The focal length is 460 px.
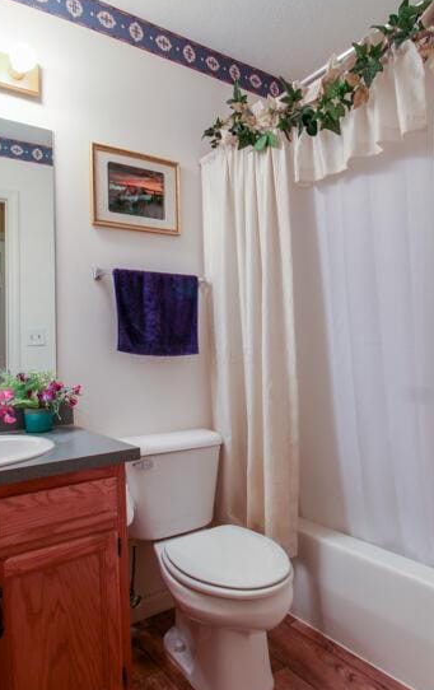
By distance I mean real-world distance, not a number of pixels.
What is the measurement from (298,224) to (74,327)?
0.98 m

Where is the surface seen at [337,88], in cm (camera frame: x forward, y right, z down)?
(153, 39, -83)

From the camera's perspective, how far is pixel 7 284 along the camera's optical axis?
5.22ft

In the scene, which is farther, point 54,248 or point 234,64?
point 234,64

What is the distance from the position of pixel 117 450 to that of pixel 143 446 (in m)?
0.46

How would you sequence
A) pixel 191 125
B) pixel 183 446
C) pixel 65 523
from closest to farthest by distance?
pixel 65 523, pixel 183 446, pixel 191 125

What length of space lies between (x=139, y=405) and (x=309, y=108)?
1288 mm

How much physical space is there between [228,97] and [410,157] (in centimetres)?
112

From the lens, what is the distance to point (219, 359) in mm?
2053

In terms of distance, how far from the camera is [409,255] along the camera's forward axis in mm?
1507

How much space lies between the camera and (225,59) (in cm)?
223

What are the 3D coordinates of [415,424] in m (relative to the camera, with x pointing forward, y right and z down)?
(1.52, 0.64, 0.26)

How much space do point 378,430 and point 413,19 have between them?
1.24m

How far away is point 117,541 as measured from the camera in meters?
1.26

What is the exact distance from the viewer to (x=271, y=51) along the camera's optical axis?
2.21 metres

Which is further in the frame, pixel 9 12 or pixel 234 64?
pixel 234 64

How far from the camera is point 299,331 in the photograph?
1884 millimetres

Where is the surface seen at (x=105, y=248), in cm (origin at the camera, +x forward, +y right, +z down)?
(184, -46, -39)

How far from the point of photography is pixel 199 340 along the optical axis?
2087 mm

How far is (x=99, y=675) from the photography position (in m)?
1.22

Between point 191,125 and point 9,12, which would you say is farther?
point 191,125

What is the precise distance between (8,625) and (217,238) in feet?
5.24

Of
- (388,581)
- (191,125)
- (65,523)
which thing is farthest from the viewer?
(191,125)
